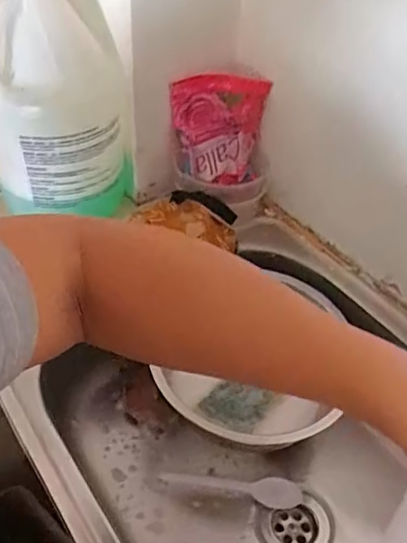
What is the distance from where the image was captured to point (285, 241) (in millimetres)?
667

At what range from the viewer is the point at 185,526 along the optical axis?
21.43 inches

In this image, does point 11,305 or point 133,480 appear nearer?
point 11,305

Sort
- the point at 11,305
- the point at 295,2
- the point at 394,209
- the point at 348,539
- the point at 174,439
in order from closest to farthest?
the point at 11,305 < the point at 348,539 < the point at 174,439 < the point at 295,2 < the point at 394,209

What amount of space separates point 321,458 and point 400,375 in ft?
1.094

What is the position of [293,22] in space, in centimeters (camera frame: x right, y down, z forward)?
(11.5, -31.9, 72.1)

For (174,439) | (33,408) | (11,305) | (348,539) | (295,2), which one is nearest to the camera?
(11,305)

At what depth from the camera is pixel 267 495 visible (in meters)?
0.567

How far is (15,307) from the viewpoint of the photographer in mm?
243

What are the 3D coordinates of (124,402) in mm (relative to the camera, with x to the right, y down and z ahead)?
(-89, 149, 620)

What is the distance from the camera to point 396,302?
591mm

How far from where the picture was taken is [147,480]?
57.2cm

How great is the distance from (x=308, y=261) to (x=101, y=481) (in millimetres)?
334

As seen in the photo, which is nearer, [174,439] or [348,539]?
[348,539]

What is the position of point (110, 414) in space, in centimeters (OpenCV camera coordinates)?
(-10.5, 16.2, 61.8)

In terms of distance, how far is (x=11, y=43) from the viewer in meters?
0.539

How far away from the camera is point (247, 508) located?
22.12 inches

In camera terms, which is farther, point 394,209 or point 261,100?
point 394,209

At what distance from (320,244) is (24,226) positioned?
433 mm

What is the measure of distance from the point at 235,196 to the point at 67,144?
197mm

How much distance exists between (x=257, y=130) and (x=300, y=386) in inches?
16.43

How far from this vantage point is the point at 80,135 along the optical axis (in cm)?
55.7
